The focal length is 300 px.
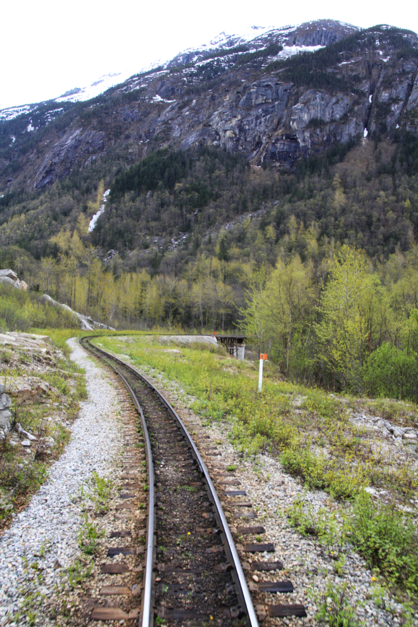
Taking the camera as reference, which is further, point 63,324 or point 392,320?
point 63,324

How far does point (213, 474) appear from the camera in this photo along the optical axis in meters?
5.36

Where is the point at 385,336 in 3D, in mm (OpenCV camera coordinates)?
(13603, 1783, 23000)

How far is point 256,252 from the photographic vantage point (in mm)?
74500

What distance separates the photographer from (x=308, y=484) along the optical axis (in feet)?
16.5

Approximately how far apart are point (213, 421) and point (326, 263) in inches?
782

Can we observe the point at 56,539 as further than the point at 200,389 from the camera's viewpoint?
No

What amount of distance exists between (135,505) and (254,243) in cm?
7940

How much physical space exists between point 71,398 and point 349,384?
57.9ft

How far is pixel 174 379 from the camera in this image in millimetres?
14117

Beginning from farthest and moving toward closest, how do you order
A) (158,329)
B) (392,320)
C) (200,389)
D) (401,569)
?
(158,329)
(392,320)
(200,389)
(401,569)

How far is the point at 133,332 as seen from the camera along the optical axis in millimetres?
40438

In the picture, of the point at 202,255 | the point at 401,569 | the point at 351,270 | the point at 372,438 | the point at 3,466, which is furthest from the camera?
the point at 202,255

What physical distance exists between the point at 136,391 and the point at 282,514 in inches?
322

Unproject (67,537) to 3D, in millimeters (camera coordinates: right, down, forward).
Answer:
(-1788, 2828, 3768)

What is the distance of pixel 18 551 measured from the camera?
3477 millimetres

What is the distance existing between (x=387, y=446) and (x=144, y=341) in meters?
28.0

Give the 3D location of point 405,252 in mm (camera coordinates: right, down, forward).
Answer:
(43767, -13602, 66375)

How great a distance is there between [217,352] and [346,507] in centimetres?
2829

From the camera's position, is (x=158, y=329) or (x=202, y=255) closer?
(x=158, y=329)

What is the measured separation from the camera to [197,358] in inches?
791

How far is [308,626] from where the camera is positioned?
8.73ft

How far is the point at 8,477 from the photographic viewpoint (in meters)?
4.74
